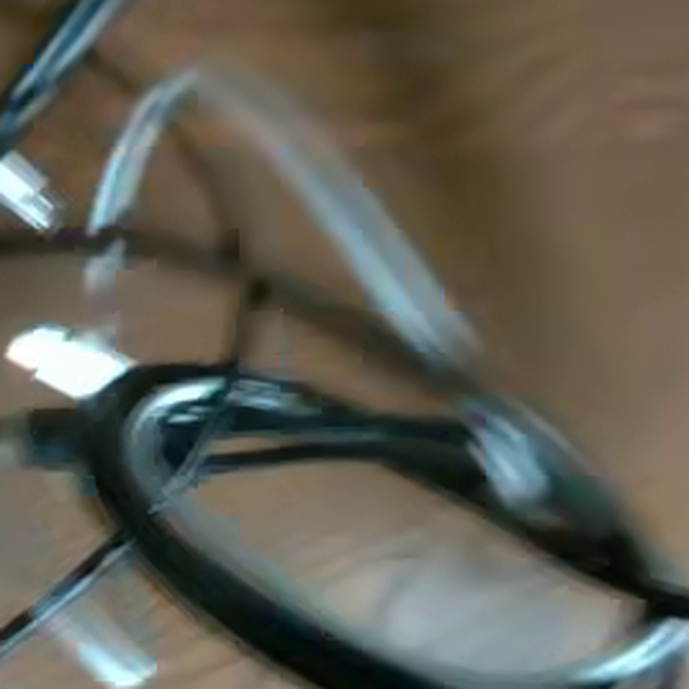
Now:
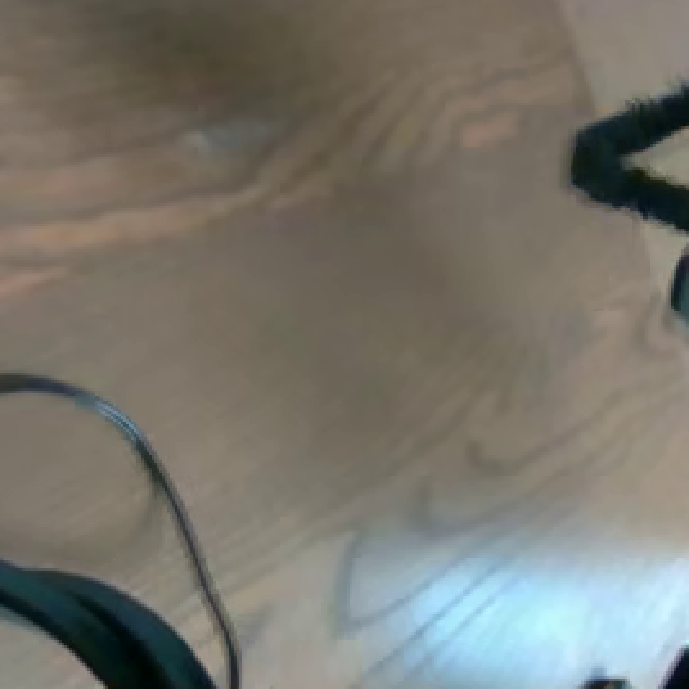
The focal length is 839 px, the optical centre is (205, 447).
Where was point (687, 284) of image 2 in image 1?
moved
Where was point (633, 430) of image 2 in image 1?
[685, 496]
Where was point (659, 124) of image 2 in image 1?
moved
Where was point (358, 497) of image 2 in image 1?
[416, 517]
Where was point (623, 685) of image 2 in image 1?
out of view
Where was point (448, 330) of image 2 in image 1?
[553, 346]
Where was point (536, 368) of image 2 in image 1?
[620, 409]
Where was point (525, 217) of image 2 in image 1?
[659, 237]
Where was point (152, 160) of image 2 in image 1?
[308, 50]
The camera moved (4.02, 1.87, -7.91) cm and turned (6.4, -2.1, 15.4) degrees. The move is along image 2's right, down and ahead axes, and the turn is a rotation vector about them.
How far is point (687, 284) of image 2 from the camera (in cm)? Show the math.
Same point in image 1: it moved, so can't triangulate
Depth by eye ≈ 14.8 cm
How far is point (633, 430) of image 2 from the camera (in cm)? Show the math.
Same point in image 1: (685, 496)
Lens distortion: small
With the camera's turn undone = (685, 496) rotated by (-6.4, 2.1, -15.4) degrees = (737, 454)
Parallax in x = 737 − 633 = 104 px
Pixels from centre = 737 − 205 = 532 px
Depth = (focal length × move right − pixels from centre × move ahead) ÷ parallax = (839 × 4.02 − 532 × (-7.91)) ÷ 104 = (3372.78 − (-4208.12)) ÷ 104 = 7580.9 ÷ 104 = 72.9 cm
